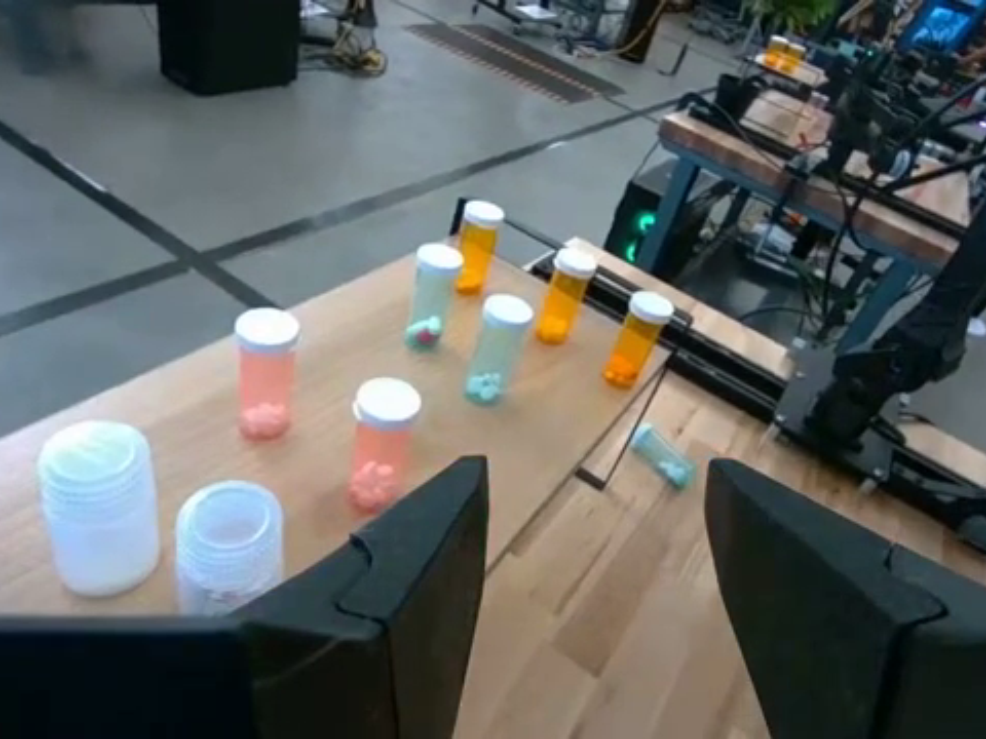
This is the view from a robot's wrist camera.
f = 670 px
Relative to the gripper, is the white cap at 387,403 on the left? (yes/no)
Yes.
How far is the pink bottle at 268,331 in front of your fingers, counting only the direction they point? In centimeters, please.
Around 18.0 centimeters.
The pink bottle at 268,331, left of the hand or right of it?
Left.
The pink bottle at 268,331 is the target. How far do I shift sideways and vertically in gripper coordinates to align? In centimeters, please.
Left 13.2 centimeters, down 2.5 centimeters.
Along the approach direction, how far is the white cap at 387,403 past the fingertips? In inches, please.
Around 6.2 inches.
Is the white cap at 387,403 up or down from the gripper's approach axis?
Down.
